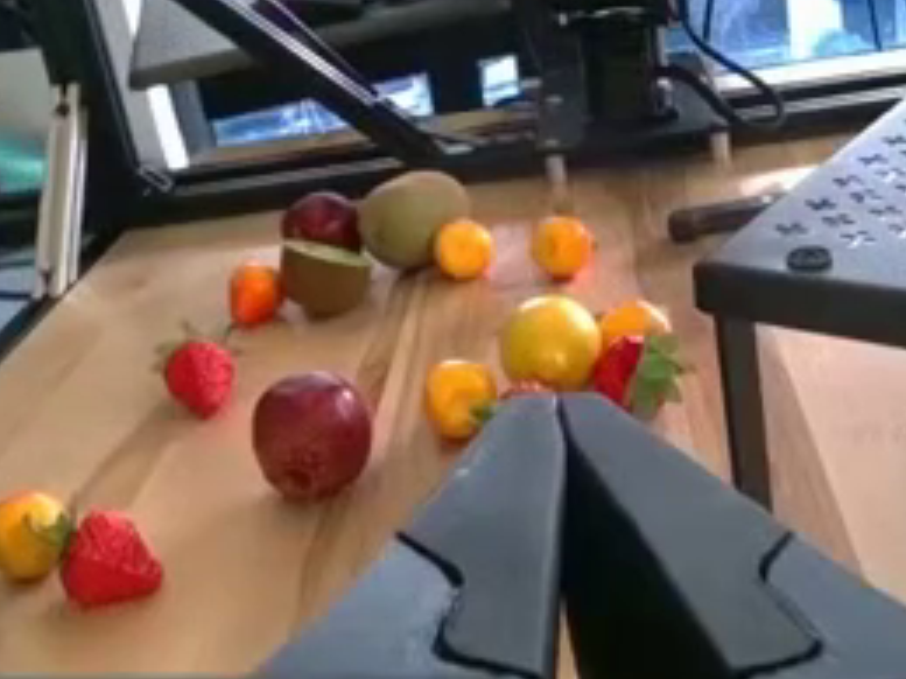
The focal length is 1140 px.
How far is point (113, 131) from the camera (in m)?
0.777
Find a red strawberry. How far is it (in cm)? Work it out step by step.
Location: (110, 568)
Edge pixels: (96, 511), (118, 599)
Apparent size = sqrt((118 - 96)**2 + (599 - 511)**2) = 91 px
True size ~ 3.2 cm
Distance = focal length * true size / apparent size = 1140 * 3.2 / 91 = 40.1 cm
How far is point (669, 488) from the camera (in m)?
0.082
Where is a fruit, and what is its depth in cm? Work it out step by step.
Location: (313, 418)
Edge pixels: (311, 376), (311, 498)
Apparent size = 498 - 376 = 122 px
True size ~ 4.6 cm
Distance = focal length * true size / apparent size = 1140 * 4.6 / 122 = 43.0 cm
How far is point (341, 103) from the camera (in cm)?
76.1
